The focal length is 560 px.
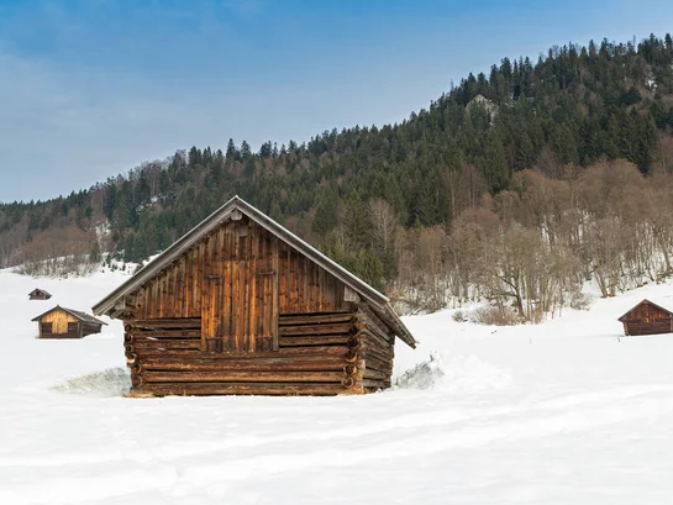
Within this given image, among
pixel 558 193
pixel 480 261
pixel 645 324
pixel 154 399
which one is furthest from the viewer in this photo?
pixel 558 193

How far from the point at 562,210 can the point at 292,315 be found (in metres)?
68.6

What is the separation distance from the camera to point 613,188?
7606 centimetres

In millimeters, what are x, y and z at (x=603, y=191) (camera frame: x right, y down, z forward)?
(36961, -8383, 77198)

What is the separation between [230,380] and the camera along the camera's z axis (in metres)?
16.3

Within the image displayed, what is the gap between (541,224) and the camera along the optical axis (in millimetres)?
77346

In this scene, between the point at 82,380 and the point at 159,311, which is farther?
the point at 82,380

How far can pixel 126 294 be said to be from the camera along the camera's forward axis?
55.0 ft

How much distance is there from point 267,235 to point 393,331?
783 centimetres

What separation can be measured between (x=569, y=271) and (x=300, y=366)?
173 feet

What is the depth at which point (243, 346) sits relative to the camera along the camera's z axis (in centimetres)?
1628

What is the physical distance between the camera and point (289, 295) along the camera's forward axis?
53.0ft

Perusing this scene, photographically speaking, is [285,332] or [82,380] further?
[82,380]

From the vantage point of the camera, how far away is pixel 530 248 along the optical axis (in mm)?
57335

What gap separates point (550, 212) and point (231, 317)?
6871cm

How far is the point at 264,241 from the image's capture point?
1658 centimetres

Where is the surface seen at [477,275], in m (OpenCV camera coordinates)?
(16.63, 2.77, 65.96)

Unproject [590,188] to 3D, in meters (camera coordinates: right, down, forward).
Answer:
(35.19, -8.88, 77.09)

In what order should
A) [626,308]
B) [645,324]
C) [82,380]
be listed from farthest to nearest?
[626,308]
[645,324]
[82,380]

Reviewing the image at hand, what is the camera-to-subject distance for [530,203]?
7879 centimetres

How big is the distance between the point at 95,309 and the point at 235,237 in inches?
180

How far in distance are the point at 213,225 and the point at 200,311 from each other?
2596 mm
